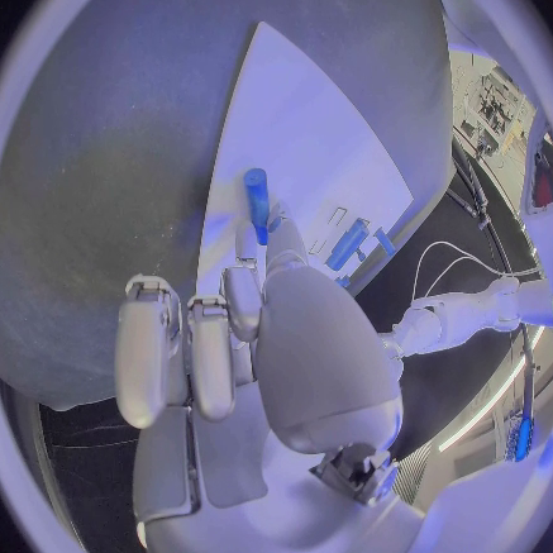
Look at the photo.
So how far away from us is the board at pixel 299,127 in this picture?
9.0 centimeters.

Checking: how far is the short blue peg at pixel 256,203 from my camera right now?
10.5 centimeters.

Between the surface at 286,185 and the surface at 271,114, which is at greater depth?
The surface at 286,185.

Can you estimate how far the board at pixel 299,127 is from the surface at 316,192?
5.6 centimeters.

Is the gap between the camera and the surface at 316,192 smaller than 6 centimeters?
No.

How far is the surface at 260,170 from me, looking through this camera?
9.7 centimeters.

